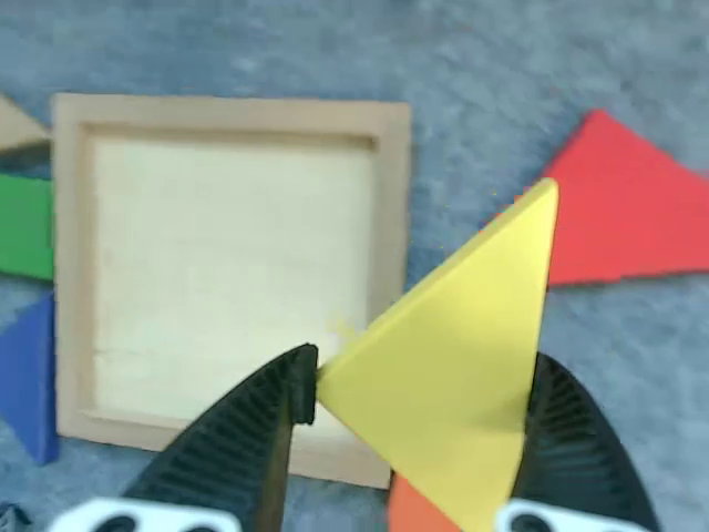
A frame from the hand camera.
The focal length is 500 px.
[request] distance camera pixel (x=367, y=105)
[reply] 0.153 metres
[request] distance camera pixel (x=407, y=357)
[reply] 0.107 metres
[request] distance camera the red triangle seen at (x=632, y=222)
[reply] 0.144 metres
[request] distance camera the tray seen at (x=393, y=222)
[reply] 0.155 metres
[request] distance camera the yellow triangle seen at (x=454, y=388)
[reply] 0.109 metres
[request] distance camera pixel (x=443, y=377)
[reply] 0.108 metres
